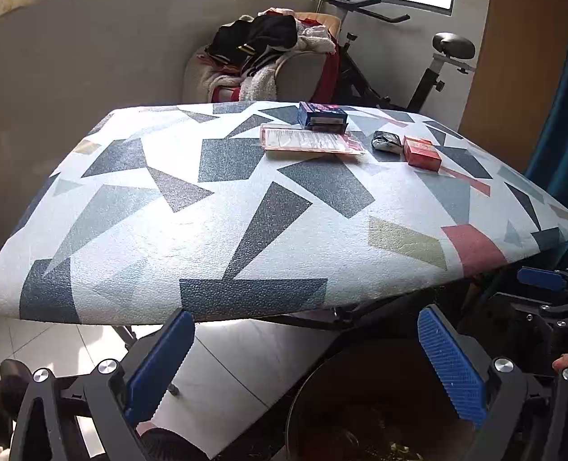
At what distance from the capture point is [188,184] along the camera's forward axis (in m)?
0.32

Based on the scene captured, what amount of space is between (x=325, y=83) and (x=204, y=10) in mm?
707

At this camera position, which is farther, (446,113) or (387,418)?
(446,113)

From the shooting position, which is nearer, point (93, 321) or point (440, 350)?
point (440, 350)

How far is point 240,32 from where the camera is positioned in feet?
3.20

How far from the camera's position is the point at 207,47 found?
102.9cm

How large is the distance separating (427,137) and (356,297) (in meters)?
0.51

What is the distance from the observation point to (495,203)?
34.2cm

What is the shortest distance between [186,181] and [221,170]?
0.05 m

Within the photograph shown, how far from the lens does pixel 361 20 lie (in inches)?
48.97

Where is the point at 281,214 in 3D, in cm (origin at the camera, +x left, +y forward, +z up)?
(0.2, 28.4, 1.6)

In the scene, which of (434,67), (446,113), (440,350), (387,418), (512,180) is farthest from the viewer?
(446,113)

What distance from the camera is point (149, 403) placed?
68 millimetres

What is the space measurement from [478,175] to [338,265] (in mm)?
388

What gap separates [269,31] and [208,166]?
81.6 cm

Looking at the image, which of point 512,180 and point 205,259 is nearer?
point 205,259

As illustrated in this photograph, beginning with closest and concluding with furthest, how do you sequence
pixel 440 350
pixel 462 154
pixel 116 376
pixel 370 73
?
pixel 116 376, pixel 440 350, pixel 462 154, pixel 370 73

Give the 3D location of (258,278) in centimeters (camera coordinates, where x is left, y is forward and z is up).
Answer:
(2.0, 21.9, -3.8)

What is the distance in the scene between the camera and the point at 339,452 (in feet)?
1.12

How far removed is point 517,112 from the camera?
0.57 metres

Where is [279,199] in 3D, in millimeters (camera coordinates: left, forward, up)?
(5, 307, 35)

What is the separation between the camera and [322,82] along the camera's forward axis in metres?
1.07

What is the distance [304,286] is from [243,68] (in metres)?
1.06
